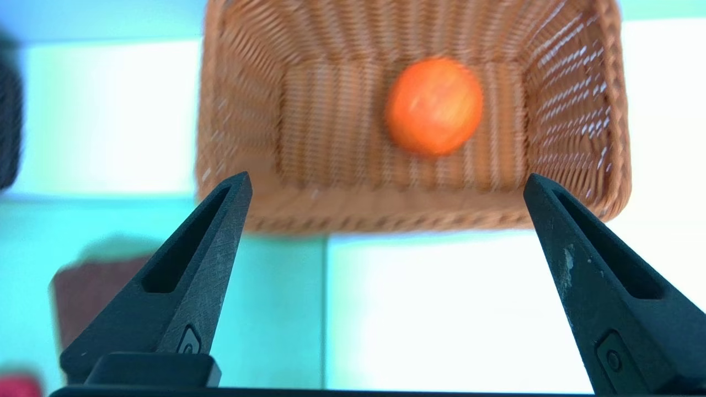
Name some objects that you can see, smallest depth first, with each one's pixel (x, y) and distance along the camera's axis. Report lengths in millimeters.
- black object: [635, 333], 67 mm
- orange fruit: [434, 106], 271 mm
- dark brown object: [81, 292], 279 mm
- brown wicker basket: [293, 92], 335 mm
- black object: [12, 110], 358 mm

